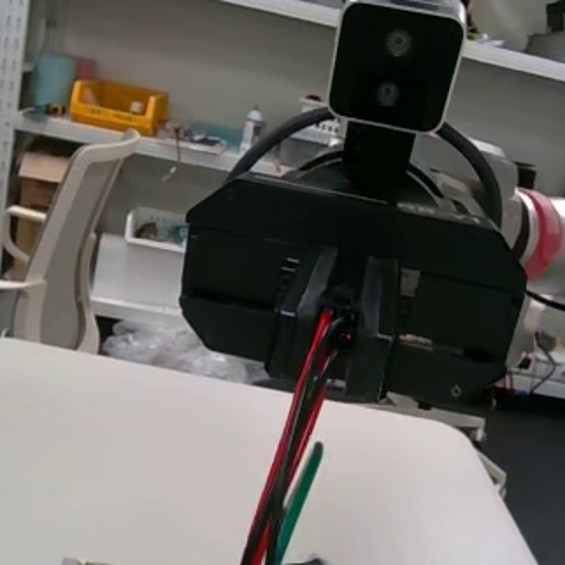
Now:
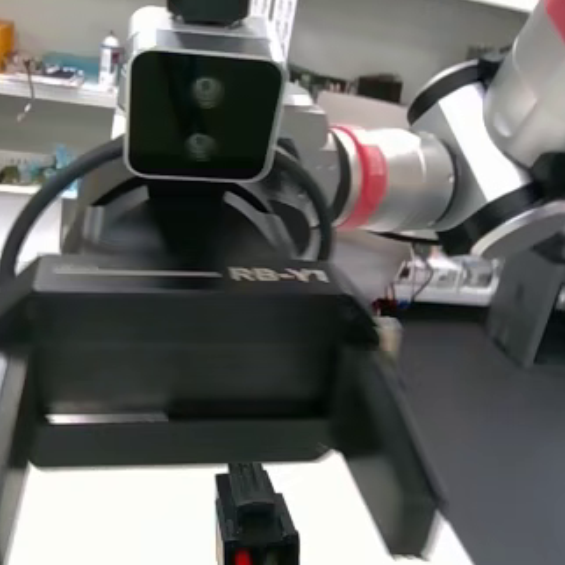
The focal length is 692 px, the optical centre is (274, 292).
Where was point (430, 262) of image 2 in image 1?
[553, 355]
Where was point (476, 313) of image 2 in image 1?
out of view
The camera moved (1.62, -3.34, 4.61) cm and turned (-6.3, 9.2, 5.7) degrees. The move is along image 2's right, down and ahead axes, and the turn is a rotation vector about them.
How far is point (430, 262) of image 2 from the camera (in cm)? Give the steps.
Same point in image 1: (553, 355)
Lens distortion: small
With the camera's turn undone = (553, 355) rotated by (6.3, -9.2, -5.7) degrees = (431, 256)
Parallax in y = 256 - 262 = -6 px, too small to triangulate
Depth by eye ≈ 319.5 cm
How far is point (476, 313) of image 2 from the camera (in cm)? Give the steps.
Same point in image 1: out of view, so can't triangulate
Depth by eye ≈ 345.6 cm
